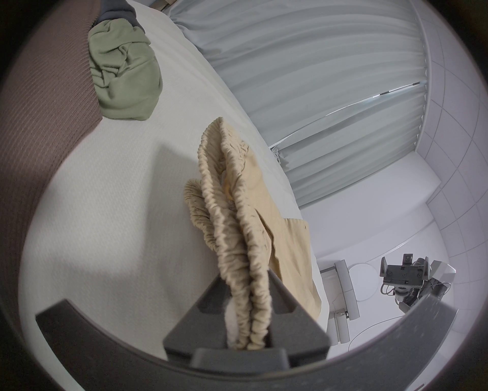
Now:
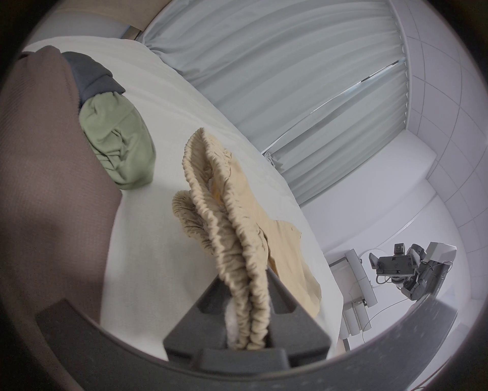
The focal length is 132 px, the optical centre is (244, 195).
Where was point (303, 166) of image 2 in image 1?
[308, 169]
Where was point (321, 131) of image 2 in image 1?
[332, 136]
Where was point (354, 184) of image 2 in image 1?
[355, 196]
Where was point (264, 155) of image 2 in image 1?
[271, 150]
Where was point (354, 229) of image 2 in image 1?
[348, 241]
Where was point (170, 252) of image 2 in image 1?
[147, 217]
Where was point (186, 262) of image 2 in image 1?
[169, 238]
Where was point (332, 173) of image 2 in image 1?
[335, 181]
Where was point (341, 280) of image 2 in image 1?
[327, 289]
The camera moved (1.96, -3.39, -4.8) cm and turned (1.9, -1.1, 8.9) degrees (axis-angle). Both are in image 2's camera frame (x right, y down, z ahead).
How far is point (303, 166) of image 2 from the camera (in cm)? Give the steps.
In image 1: (308, 169)
Lens distortion: too large to triangulate
Depth ≈ 158.3 cm
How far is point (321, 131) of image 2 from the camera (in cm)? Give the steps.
In image 1: (332, 136)
Lens distortion: too large to triangulate
Depth ≈ 118.6 cm
